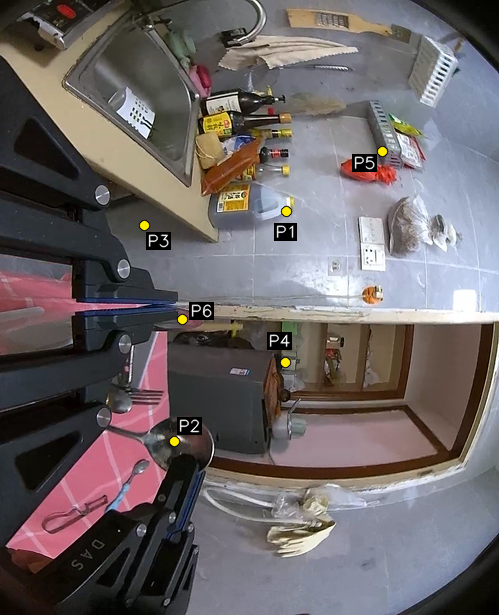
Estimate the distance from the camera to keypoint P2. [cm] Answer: 13.1
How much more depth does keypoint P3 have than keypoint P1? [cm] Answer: 13.7
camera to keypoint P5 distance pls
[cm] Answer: 55.0
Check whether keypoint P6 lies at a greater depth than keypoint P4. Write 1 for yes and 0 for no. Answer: 0
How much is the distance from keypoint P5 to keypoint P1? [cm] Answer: 42.7
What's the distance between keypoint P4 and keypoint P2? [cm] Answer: 188.7
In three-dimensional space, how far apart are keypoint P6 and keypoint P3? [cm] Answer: 83.7
